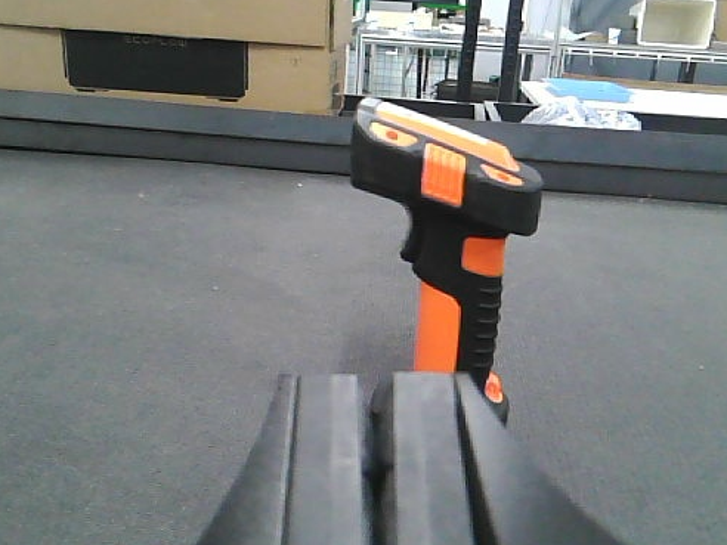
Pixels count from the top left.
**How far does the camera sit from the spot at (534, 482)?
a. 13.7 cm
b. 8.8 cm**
b

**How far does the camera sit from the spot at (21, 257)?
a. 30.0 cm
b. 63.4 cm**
b

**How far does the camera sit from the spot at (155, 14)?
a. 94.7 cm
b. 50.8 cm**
a

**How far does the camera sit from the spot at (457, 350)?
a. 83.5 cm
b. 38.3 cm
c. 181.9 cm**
b

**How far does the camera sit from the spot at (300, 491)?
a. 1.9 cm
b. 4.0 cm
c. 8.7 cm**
c

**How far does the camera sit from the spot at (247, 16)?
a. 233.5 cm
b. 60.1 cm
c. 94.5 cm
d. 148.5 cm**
c

